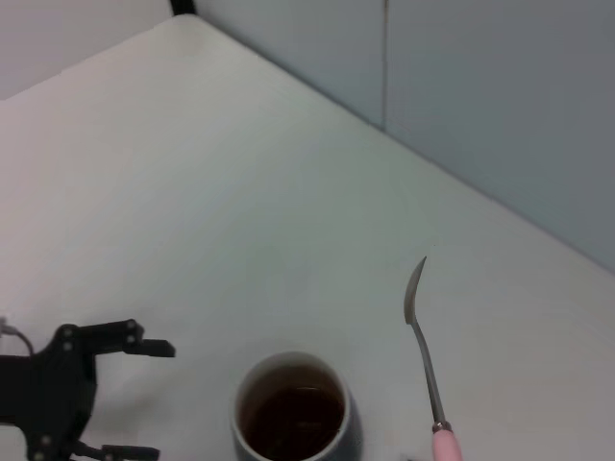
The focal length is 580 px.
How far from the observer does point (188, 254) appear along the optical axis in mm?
571

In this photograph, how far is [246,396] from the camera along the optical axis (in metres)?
0.411

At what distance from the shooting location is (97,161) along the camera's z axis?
0.664 metres

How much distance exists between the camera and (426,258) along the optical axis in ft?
1.791

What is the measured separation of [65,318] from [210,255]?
0.141 meters

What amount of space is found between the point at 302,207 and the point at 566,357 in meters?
0.279

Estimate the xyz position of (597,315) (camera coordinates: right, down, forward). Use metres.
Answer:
(0.239, 0.071, 0.497)

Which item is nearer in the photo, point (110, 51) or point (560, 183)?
point (560, 183)

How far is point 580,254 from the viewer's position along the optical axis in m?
0.538

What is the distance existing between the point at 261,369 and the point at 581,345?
0.264 metres

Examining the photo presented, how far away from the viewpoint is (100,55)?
0.797 metres

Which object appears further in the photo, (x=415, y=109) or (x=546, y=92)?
(x=415, y=109)

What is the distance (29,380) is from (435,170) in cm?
42.3

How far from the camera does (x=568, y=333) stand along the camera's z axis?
1.600 ft

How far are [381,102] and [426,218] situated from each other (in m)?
0.141

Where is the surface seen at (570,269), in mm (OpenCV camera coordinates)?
(230, 34, 528)

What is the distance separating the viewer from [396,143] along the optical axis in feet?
2.120

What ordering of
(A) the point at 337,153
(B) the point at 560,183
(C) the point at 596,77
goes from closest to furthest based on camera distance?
(C) the point at 596,77
(B) the point at 560,183
(A) the point at 337,153

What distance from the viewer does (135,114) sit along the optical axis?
2.337ft

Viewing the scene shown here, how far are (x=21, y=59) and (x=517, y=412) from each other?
69.0 centimetres

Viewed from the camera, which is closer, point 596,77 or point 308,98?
point 596,77

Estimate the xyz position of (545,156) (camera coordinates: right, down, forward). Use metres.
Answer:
(0.198, -0.065, 0.501)

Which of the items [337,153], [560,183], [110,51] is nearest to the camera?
[560,183]
